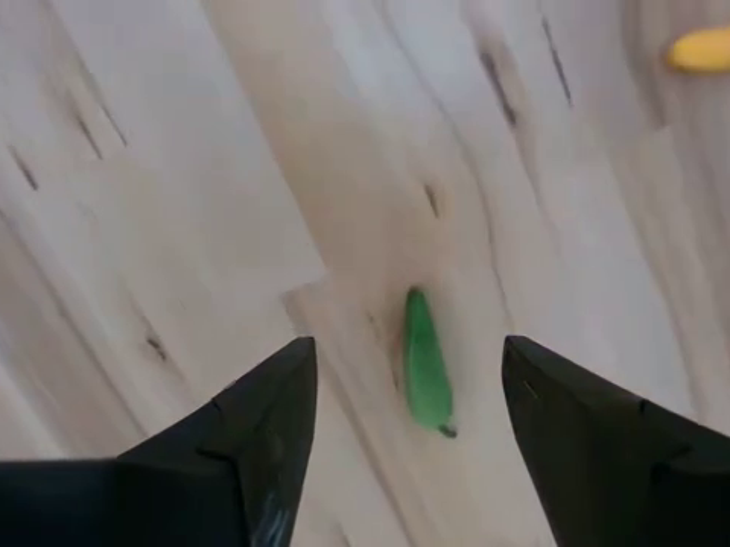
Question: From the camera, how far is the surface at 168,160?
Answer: 17.1 cm or so.

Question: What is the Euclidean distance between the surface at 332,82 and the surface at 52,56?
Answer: 9.3 cm

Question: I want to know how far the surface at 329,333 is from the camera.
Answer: 18.9 cm from the camera.

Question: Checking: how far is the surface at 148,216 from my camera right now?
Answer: Close to 17.6 cm.

